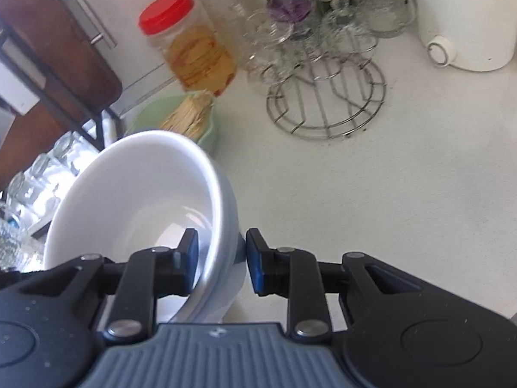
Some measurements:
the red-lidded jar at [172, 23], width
Looks like 8.6 centimeters.

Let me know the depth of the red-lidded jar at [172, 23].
Somewhere near 42.7 centimeters.

